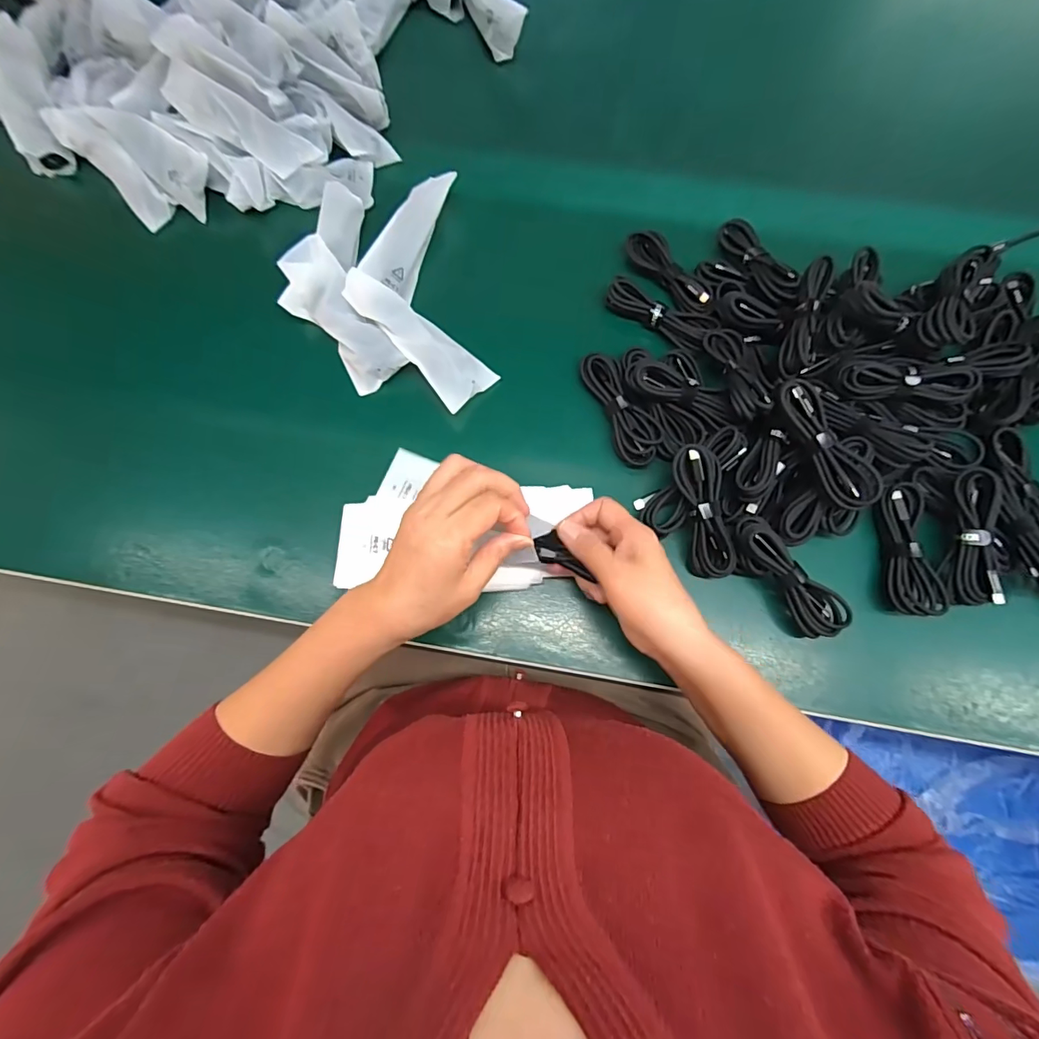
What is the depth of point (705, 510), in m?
0.382
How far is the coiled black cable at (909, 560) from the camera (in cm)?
40.2
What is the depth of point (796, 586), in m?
0.369
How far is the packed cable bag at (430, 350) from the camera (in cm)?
43.7
